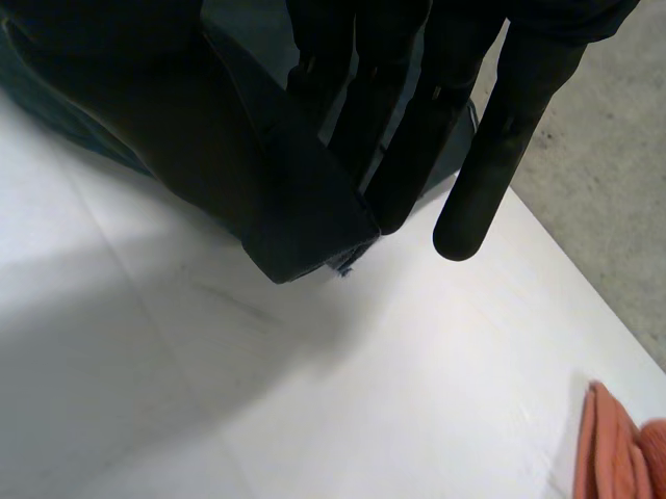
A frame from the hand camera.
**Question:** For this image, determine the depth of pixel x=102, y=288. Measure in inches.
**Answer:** 5.5 inches

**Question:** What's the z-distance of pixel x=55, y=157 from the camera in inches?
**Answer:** 6.3 inches

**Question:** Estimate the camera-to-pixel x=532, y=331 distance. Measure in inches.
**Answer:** 13.1 inches

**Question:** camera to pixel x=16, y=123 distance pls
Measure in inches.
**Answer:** 6.3 inches

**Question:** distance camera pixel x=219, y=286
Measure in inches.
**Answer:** 6.7 inches

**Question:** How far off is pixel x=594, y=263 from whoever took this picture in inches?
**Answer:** 21.3 inches

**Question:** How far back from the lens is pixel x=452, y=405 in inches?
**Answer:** 8.6 inches

